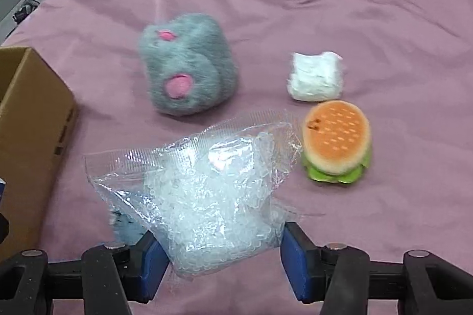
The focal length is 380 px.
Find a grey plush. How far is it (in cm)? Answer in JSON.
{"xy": [196, 52], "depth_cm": 28.5}
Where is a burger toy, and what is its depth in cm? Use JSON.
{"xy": [336, 128], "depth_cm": 25.9}
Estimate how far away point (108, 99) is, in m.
0.355
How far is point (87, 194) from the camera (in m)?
0.309
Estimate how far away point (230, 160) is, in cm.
12.9
